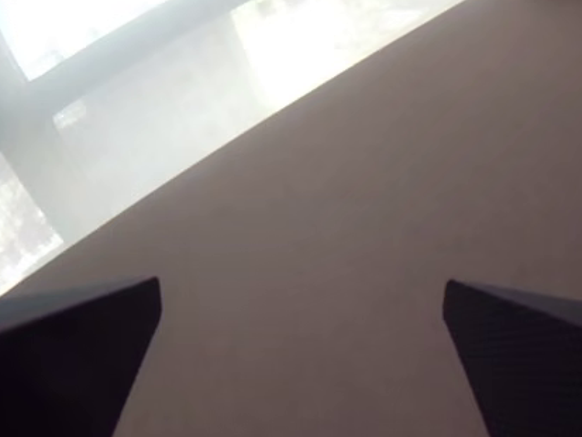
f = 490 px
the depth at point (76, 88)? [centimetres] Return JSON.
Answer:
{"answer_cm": 59.9}
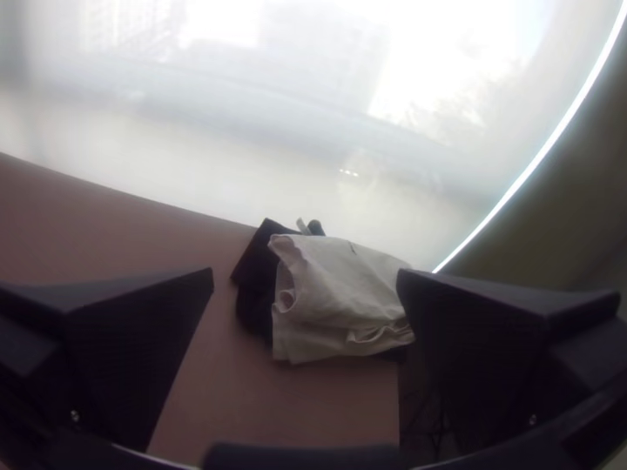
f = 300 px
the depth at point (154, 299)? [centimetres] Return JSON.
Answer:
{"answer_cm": 6.8}
